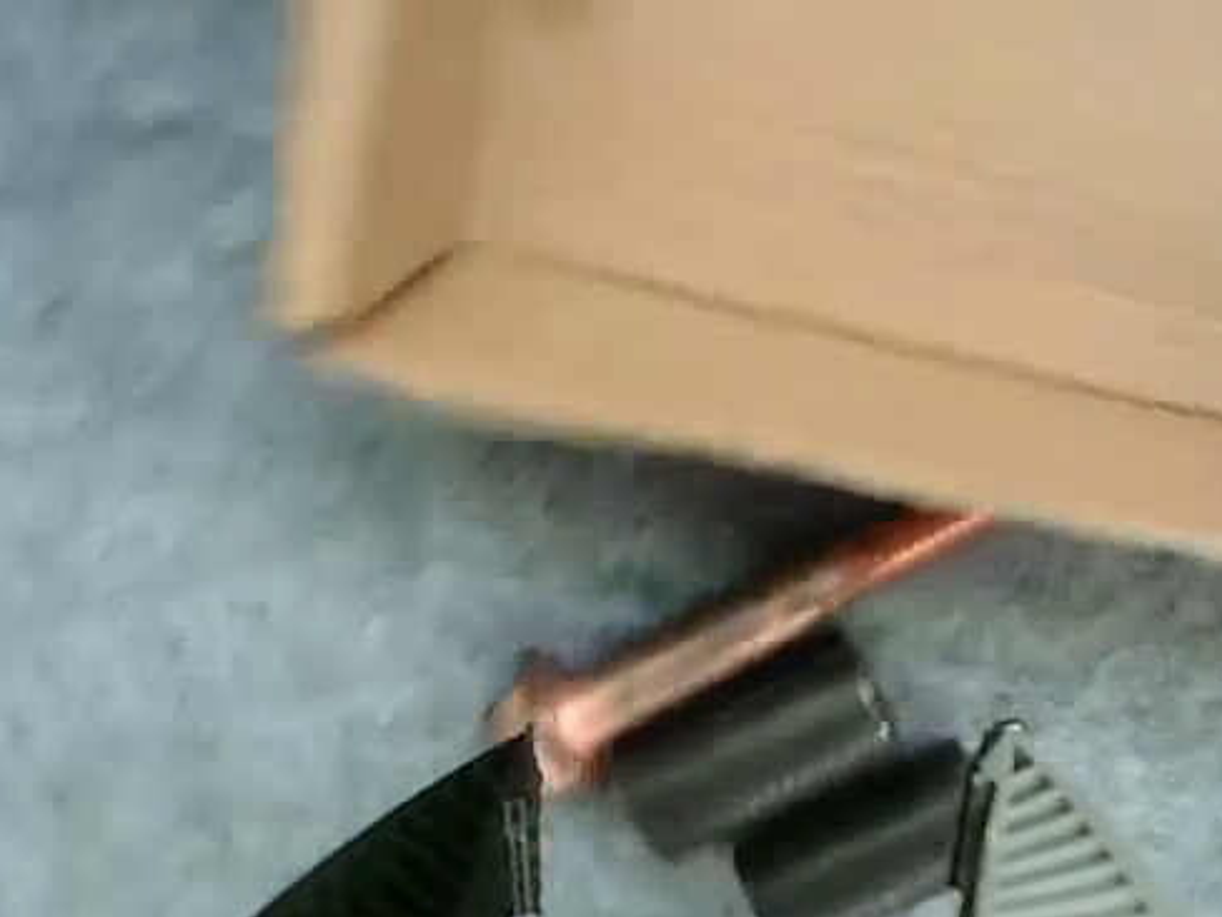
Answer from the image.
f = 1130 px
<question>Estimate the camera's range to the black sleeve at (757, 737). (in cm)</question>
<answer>~14.1 cm</answer>
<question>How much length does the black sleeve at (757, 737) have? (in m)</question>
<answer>~0.036 m</answer>
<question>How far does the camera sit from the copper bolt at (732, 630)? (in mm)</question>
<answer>~142 mm</answer>
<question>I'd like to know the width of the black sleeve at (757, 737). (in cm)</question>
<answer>~1.7 cm</answer>
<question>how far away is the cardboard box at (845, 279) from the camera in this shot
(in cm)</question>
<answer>~12.9 cm</answer>
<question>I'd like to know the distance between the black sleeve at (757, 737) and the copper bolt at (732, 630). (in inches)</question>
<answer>~0.5 in</answer>
